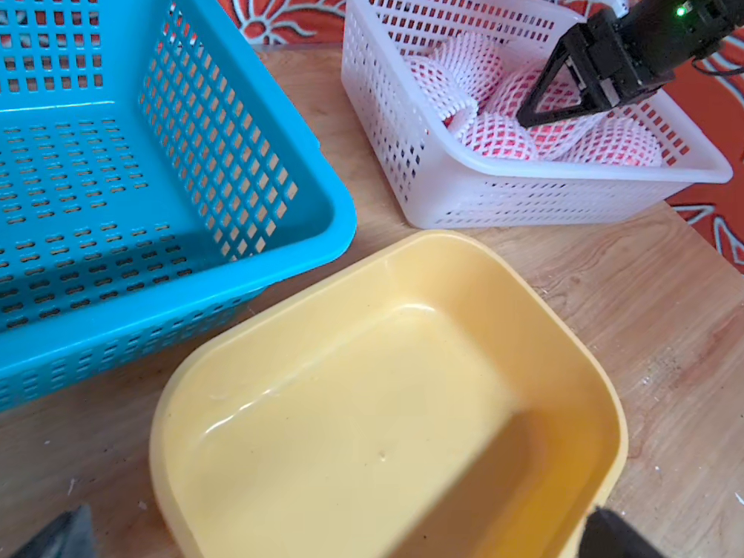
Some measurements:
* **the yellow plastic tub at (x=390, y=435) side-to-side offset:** 31 mm to the right.
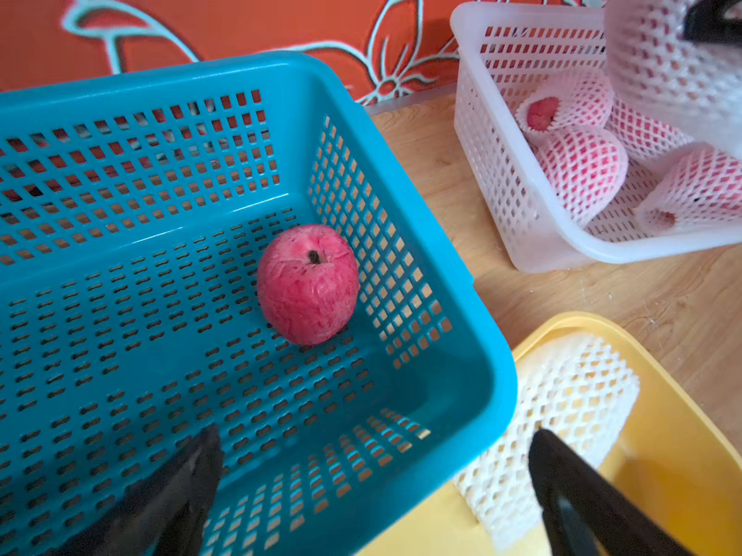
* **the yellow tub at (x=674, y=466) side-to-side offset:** 210 mm to the right.
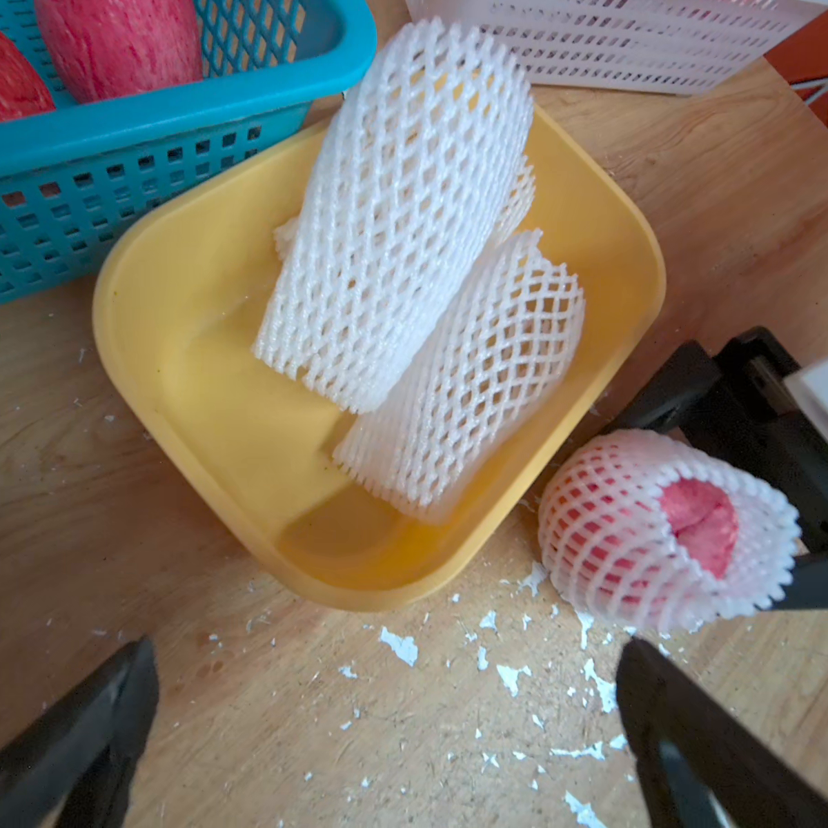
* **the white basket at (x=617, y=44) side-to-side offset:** 161 mm to the right.
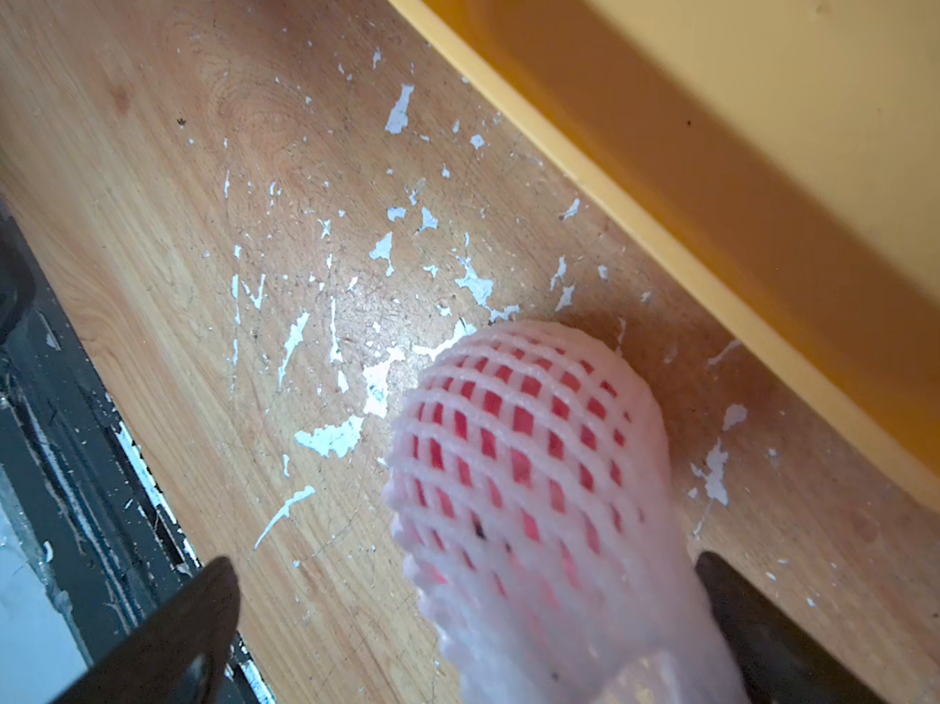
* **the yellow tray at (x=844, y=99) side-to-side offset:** 113 mm to the right.
